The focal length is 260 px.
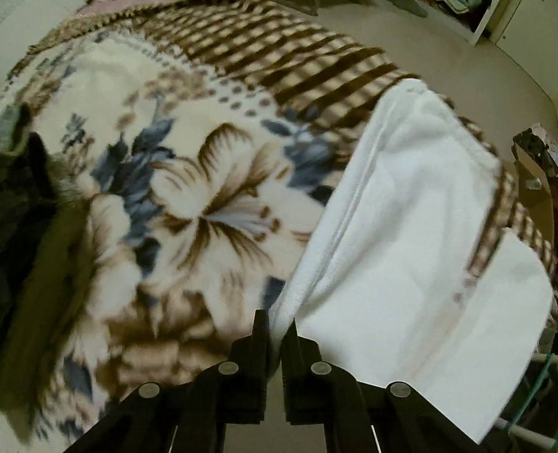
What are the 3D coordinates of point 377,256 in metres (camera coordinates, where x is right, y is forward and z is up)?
(0.061, 0.150, -0.018)

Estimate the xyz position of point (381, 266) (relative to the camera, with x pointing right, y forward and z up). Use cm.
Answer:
(6.4, 14.9, -2.4)

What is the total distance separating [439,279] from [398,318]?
4.3 centimetres

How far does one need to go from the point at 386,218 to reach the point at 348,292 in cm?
5.3

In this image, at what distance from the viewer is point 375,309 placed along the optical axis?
0.14 m

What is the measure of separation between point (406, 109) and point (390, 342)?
175mm

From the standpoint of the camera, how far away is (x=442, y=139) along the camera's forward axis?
0.17 m

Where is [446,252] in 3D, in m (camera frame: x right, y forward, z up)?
(0.120, 0.153, -0.015)

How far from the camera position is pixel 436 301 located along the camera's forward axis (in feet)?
0.47

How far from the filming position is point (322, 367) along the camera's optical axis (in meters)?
0.07

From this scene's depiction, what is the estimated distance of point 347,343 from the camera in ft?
0.44

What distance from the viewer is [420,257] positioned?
151 mm

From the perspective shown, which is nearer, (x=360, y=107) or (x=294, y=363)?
(x=294, y=363)

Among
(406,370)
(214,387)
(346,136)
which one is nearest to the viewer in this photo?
(214,387)

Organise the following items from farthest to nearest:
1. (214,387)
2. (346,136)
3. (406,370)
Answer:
(346,136), (406,370), (214,387)

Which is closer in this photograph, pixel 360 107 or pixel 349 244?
pixel 349 244

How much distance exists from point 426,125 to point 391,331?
0.16 m

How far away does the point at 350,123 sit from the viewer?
216 millimetres

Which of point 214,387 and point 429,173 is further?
point 429,173

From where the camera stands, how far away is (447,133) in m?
0.18

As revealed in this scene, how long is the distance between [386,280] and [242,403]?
0.12m

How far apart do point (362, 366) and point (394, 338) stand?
2.7cm

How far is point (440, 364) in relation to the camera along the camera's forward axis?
13.3 cm
